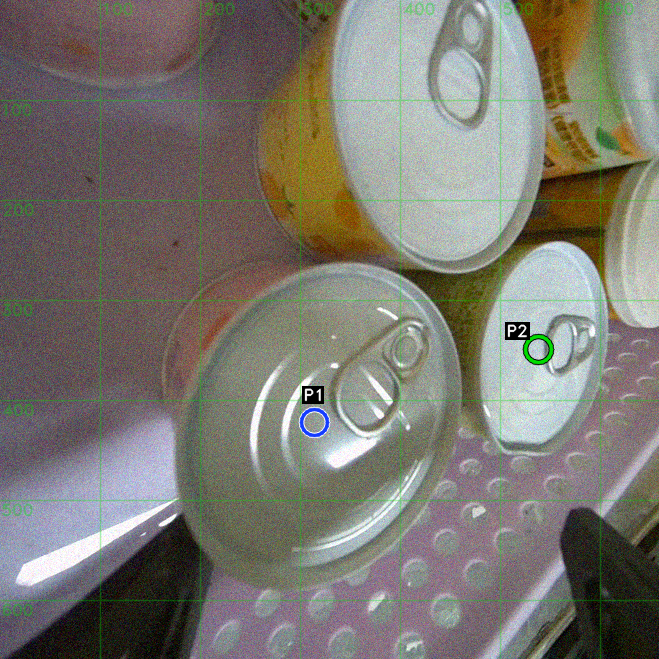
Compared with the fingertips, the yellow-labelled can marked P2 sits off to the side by 6 centimetres right.
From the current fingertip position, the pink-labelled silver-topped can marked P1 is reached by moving 2 centimetres left, 3 centimetres up and 0 centimetres forward.
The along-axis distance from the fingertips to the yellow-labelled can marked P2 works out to 5 centimetres.
